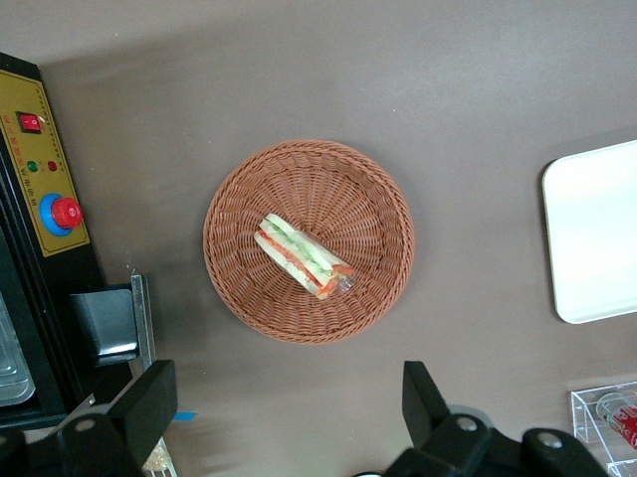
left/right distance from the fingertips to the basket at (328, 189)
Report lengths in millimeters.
right 26
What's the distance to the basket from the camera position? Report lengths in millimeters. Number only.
555
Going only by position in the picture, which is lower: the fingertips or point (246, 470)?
point (246, 470)
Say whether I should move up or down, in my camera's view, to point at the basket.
up
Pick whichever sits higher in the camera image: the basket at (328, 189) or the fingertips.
the basket at (328, 189)
